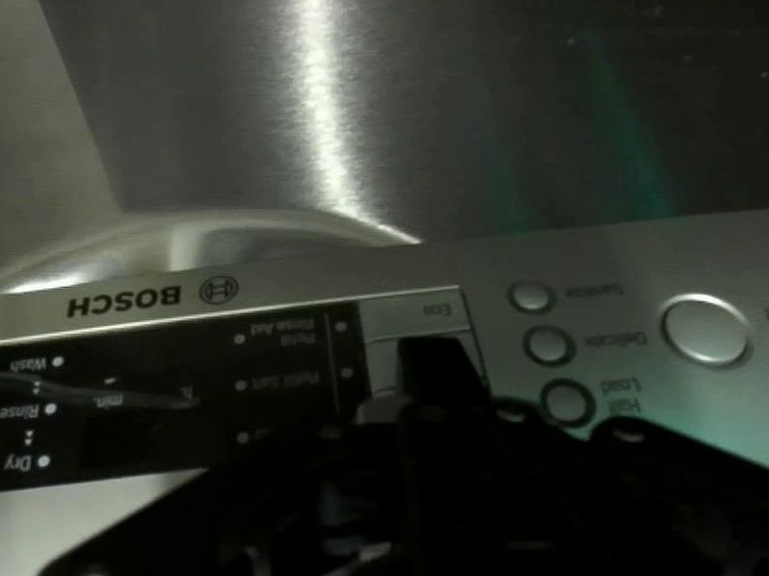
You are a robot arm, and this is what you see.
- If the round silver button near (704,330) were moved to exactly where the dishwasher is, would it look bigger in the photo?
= no
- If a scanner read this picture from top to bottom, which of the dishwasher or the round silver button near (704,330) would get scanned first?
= the dishwasher
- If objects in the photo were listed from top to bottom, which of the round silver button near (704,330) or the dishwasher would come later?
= the round silver button
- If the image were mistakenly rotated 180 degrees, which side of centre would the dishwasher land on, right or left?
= right
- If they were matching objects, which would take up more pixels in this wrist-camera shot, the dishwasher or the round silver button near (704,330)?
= the round silver button
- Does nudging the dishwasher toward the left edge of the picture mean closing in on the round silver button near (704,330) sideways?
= no
